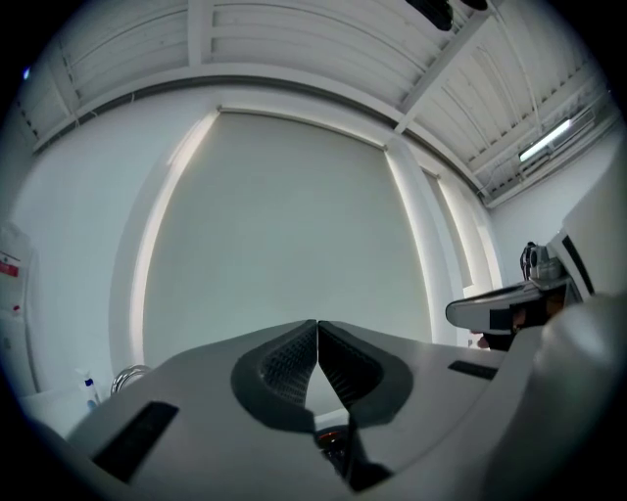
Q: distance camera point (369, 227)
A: Approximately 82.4cm.
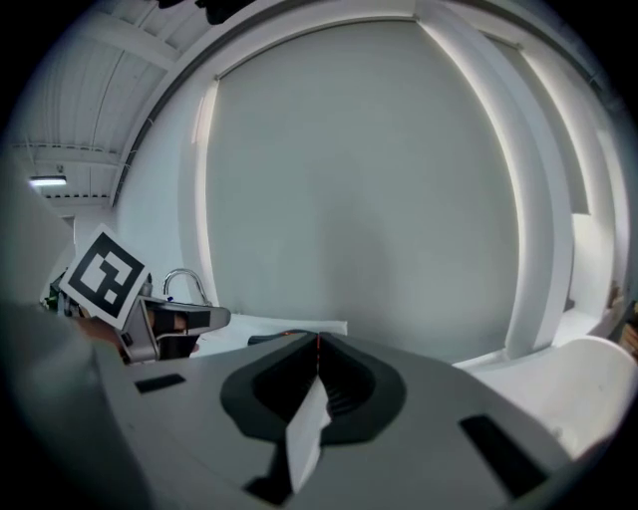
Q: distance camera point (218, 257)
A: Approximately 71.8cm.
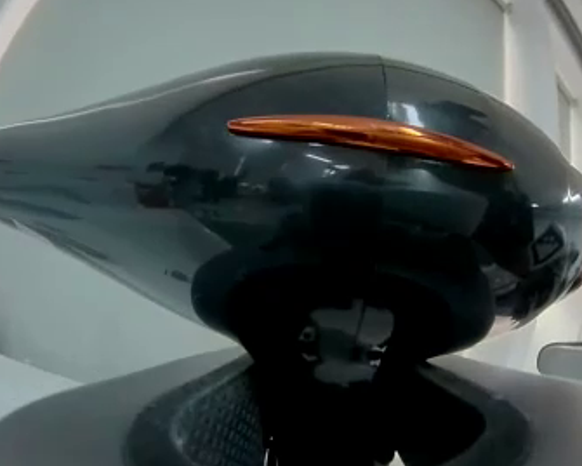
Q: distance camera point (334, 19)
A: Approximately 54.6cm.
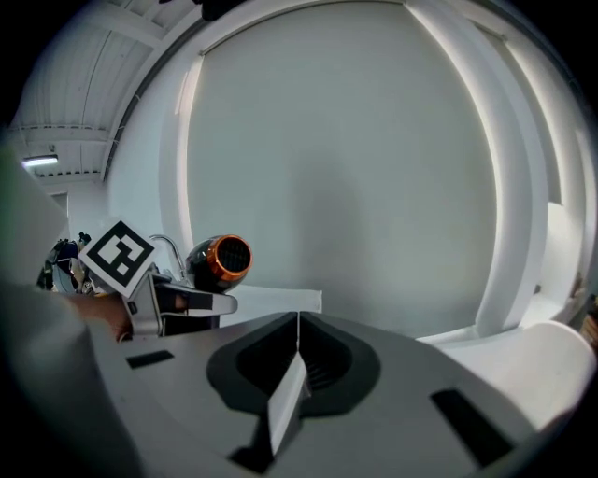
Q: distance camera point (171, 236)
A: Approximately 60.7cm.
